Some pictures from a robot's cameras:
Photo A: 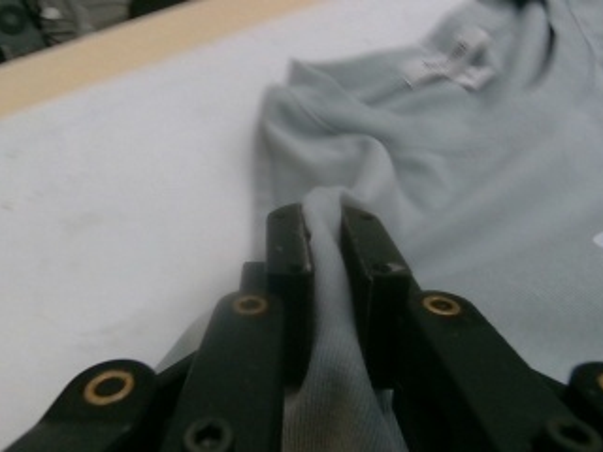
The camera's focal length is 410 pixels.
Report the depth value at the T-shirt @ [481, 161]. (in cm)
17
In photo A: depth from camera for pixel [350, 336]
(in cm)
8
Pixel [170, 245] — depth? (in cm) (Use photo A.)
16
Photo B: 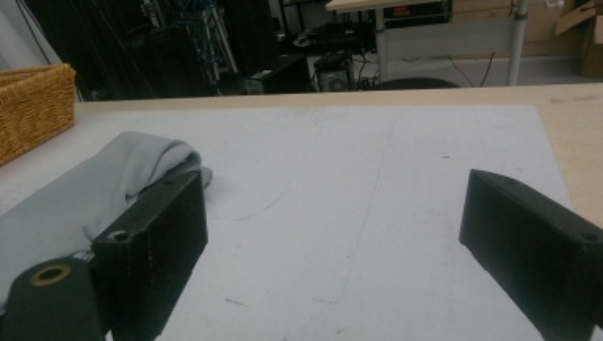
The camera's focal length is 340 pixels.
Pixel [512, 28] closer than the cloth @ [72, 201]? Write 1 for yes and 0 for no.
0
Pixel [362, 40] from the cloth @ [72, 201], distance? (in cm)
263
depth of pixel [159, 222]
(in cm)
7
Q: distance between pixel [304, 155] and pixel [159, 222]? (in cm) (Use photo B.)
25
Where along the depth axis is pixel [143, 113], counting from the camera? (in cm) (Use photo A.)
20
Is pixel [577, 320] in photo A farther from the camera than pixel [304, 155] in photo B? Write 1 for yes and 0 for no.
0
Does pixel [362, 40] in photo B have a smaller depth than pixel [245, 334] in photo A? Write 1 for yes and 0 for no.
0
